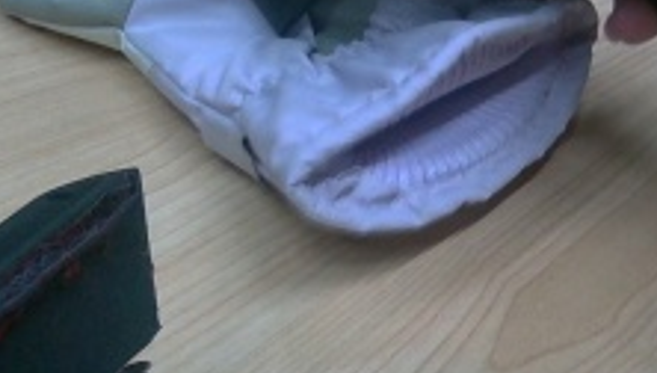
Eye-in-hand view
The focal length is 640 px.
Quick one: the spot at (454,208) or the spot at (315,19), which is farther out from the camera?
the spot at (315,19)

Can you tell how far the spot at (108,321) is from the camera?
83 mm

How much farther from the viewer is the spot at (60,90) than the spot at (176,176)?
41 mm

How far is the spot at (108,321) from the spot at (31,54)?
216 mm

